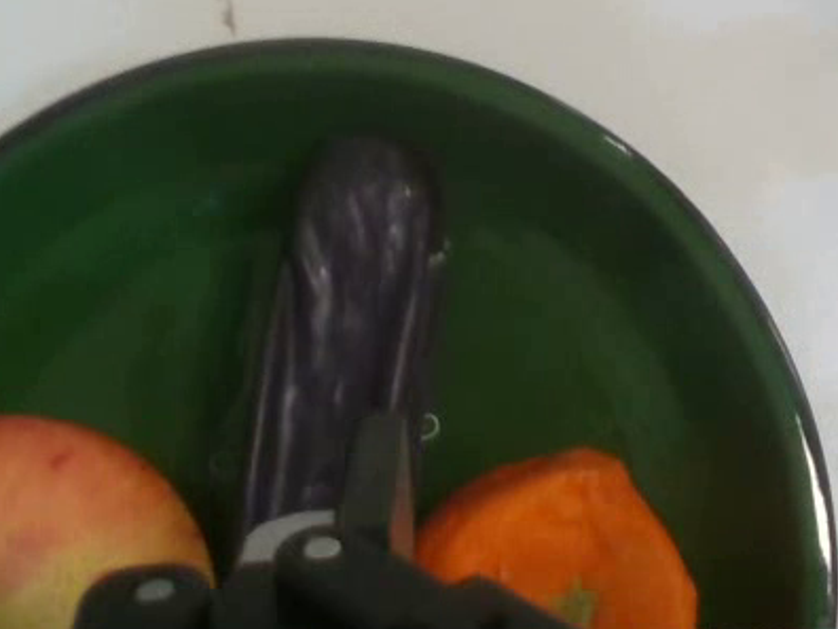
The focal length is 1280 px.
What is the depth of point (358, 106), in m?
0.296
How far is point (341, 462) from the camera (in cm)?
26.3
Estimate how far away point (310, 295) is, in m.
0.269
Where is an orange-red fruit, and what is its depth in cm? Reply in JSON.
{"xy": [557, 532], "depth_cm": 24.8}
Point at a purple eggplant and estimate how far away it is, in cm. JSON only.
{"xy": [352, 278], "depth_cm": 27.1}
